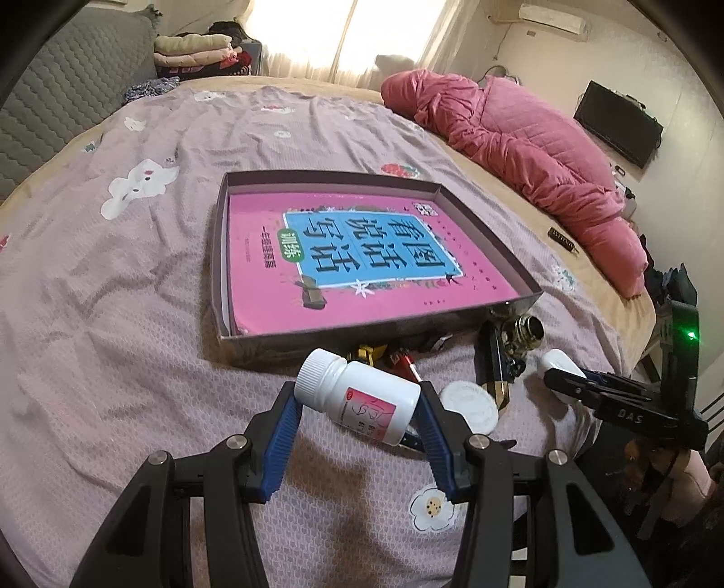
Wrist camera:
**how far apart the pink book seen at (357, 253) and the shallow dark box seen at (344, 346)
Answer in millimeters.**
111 mm

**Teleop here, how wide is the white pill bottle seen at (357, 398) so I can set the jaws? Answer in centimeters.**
2.6 cm

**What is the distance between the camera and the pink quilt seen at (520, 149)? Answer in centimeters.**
62.3 cm

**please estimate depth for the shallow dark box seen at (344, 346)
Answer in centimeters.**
17.6 cm

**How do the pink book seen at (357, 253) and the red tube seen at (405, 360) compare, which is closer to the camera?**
the red tube

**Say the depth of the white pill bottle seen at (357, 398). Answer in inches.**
3.9 in

